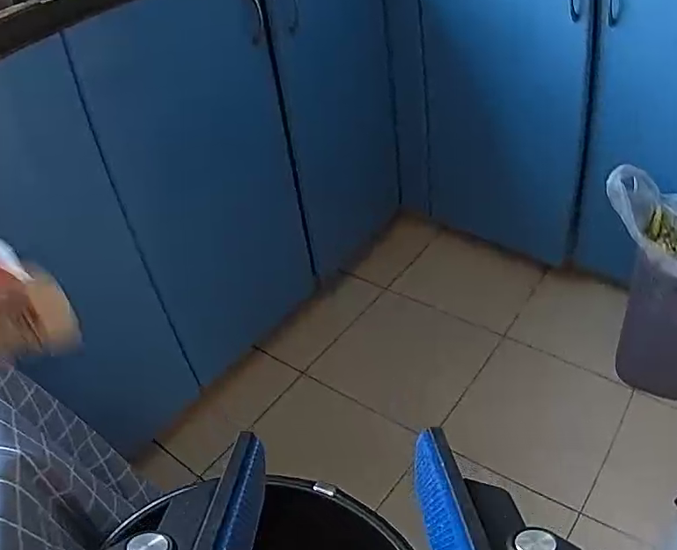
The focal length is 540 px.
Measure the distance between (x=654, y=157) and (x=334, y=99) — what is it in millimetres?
649

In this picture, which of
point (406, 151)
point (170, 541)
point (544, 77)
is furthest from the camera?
point (406, 151)

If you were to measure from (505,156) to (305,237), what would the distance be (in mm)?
472

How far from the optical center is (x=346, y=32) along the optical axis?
1.018m

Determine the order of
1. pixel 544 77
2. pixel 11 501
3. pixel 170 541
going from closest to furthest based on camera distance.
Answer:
pixel 170 541
pixel 11 501
pixel 544 77

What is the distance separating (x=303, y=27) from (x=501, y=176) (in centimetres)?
54.7

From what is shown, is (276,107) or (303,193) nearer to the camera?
(276,107)

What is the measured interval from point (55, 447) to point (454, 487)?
0.326 m

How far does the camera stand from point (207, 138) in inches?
33.36

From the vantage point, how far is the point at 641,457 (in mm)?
826

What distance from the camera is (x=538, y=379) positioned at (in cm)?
100.3

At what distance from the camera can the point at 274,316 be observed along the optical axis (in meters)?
1.140

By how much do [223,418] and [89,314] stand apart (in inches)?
14.33

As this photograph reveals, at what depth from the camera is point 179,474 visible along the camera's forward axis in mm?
921

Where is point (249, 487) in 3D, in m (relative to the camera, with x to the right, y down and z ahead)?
(-0.017, 0.041, 0.098)

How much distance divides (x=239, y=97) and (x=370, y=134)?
40.7 centimetres

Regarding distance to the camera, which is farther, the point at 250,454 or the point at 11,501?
the point at 11,501

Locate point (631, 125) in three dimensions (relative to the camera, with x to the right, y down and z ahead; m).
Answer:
(0.558, -0.293, 0.899)

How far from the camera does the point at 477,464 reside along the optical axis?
0.877 meters

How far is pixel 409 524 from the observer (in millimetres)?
808

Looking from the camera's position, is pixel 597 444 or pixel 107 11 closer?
pixel 107 11

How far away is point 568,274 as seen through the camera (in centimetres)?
122.8

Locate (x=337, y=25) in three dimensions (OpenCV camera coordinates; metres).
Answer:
(-0.002, -0.495, 0.991)
